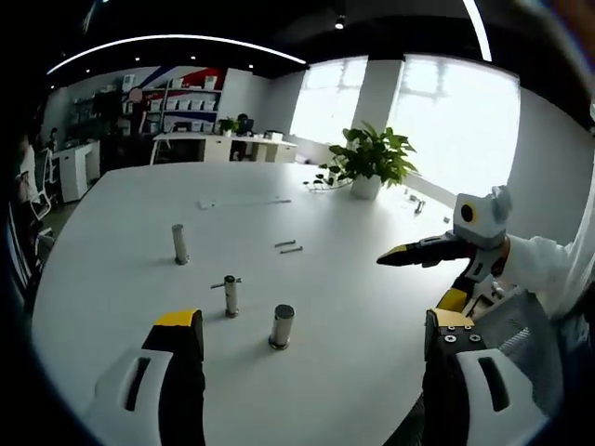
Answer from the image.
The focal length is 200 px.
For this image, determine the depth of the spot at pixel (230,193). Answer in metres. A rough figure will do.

About 0.59 m.

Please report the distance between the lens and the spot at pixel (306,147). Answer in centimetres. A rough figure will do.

Maybe 377 cm.

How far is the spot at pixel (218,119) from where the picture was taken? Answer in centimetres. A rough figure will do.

The camera is 425 cm from the spot at pixel (218,119).

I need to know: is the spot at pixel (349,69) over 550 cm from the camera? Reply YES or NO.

NO.

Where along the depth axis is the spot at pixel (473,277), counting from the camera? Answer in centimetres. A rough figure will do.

Maybe 15 cm.

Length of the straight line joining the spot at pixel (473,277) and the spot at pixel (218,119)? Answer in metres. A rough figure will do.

roughly 5.65 m

